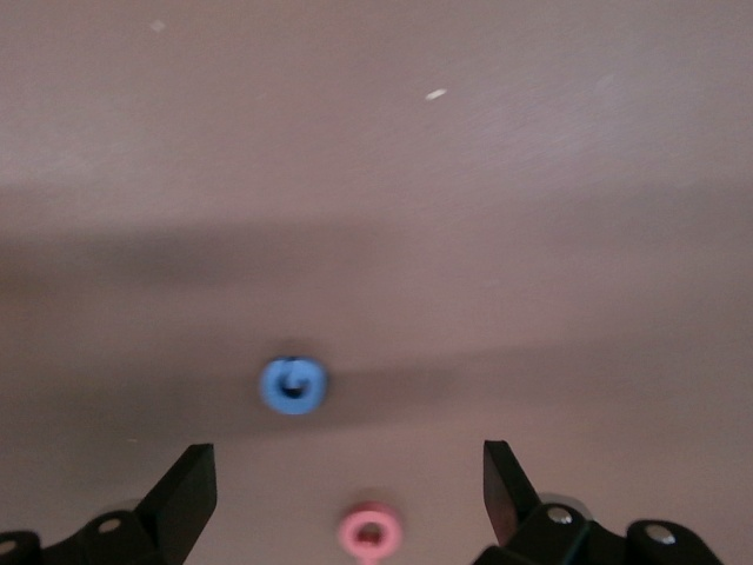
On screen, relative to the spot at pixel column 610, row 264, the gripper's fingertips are lower.
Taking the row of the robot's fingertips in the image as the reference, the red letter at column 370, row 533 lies below it.
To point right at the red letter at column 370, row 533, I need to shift 6 millimetres right and 97 millimetres down.
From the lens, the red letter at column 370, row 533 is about 264 millimetres away.
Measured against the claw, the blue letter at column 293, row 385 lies left.
